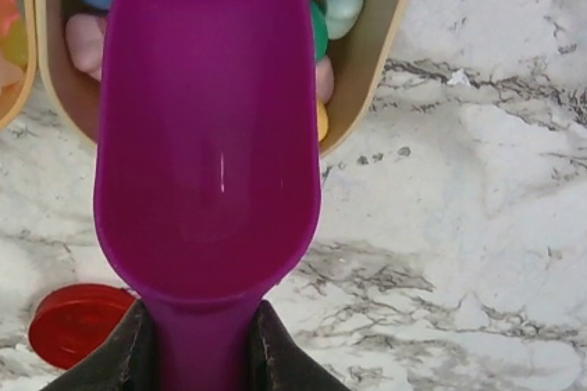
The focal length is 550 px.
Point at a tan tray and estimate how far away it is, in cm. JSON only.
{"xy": [358, 56], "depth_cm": 18.2}
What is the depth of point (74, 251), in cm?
26.5
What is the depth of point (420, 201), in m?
0.263
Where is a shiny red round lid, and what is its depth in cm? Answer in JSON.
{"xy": [77, 317], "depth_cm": 29.0}
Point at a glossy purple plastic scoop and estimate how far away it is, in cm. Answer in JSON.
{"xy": [206, 198], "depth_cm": 14.9}
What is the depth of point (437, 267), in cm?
29.7
